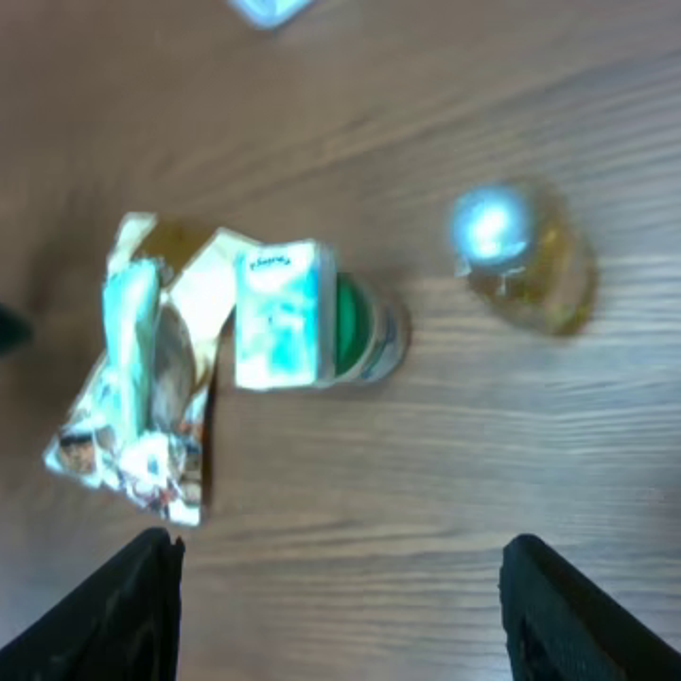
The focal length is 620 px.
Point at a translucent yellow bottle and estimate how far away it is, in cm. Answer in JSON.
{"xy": [528, 273], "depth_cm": 24.1}
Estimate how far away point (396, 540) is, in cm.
40.0
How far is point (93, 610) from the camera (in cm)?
6.8
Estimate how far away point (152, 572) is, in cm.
8.2
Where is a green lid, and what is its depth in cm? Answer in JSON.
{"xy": [352, 303], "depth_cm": 33.8}
